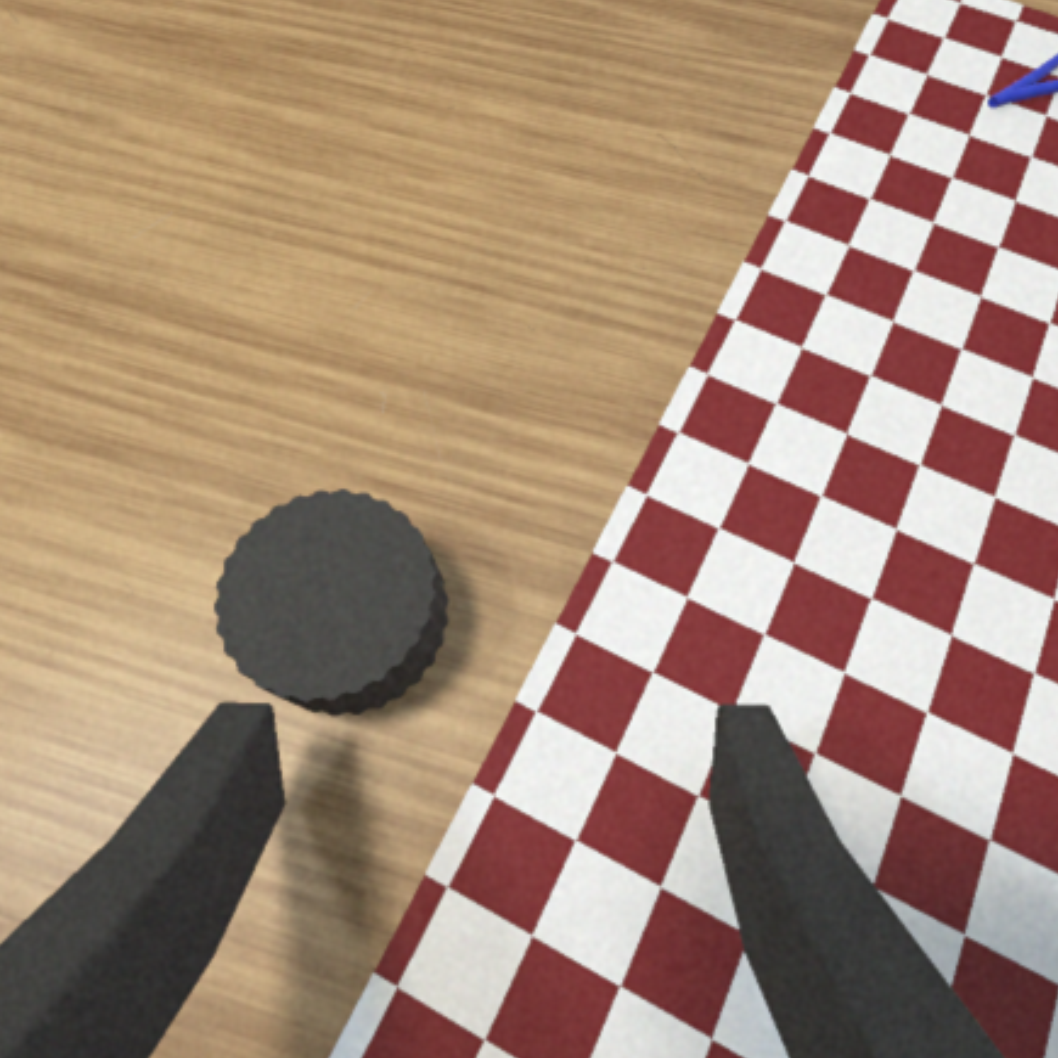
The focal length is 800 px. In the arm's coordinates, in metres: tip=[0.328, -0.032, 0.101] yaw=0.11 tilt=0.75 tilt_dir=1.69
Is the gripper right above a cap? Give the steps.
Cap: at (331, 604)
Going straight down, the gripper lands at: (504, 765)
Gap right in the picture ≈ -0.030 m
Gap up in the picture ≈ 0.025 m
Picture right, in the arm's axes = (cos(yaw), sin(yaw)) = (cos(0.11), sin(0.11)) = (0.994, 0.110)
Picture up, in the arm's axes = (-sin(yaw), cos(yaw)) = (-0.110, 0.994)
Move = gap right × picture right + gap up × picture up = -0.030 × (0.994, 0.110) + 0.025 × (-0.110, 0.994) = (-0.033, 0.022) m
Target = tip + move = (0.328, -0.032) + (-0.033, 0.022) = (0.295, -0.010) m
Distance to move = √((-0.033)² + 0.022²) = 0.040 m
Lined up (within 0.02 m)? 0.040 ≥ 0.02, so no
